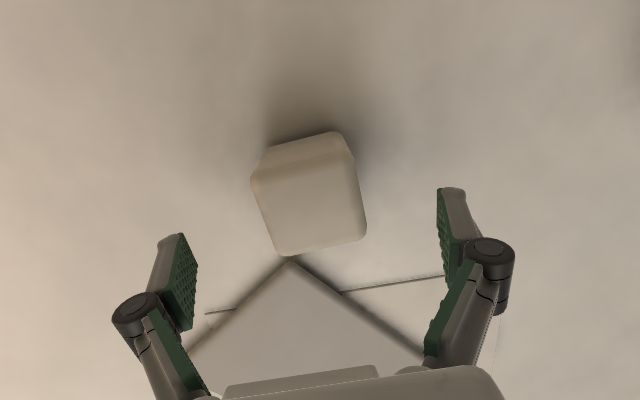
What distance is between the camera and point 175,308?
11.6 cm

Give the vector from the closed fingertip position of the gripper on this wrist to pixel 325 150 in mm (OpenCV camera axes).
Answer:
(8, -42, -10)

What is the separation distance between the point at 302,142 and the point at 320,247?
0.066 m

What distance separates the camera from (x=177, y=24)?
0.161 m

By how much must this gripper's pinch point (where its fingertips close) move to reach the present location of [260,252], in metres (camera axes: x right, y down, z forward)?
(-0.045, 0.028, 0.076)

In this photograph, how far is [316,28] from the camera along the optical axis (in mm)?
165

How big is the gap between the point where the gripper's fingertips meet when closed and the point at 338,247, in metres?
0.083

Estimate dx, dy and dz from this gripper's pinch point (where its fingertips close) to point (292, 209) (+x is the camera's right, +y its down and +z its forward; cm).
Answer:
(-1.0, -1.1, -0.6)

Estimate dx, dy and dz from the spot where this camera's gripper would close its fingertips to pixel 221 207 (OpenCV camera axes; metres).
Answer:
(-0.071, -0.010, 0.056)

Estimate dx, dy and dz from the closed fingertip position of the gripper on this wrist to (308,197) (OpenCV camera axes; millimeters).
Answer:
(-1, -17, -9)

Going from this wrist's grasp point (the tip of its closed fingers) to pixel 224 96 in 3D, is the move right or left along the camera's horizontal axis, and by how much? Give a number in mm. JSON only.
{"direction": "left", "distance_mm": 57}

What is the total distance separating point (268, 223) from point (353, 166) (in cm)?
5.6

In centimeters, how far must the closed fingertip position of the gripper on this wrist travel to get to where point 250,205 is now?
7.5

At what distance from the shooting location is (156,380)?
8.4 cm

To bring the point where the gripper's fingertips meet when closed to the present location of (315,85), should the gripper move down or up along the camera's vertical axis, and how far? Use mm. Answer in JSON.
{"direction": "up", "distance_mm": 89}

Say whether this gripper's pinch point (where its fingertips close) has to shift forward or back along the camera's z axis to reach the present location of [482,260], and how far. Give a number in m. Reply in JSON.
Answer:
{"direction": "back", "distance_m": 0.062}

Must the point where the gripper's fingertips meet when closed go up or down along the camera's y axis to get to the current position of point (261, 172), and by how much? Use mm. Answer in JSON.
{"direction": "up", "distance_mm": 30}

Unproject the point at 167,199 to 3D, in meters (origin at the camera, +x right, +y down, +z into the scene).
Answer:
(-0.114, 0.000, 0.209)

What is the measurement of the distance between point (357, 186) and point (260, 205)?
5.4 centimetres

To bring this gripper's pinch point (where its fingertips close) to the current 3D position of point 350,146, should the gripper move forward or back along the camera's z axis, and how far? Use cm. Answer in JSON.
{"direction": "forward", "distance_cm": 3.9}
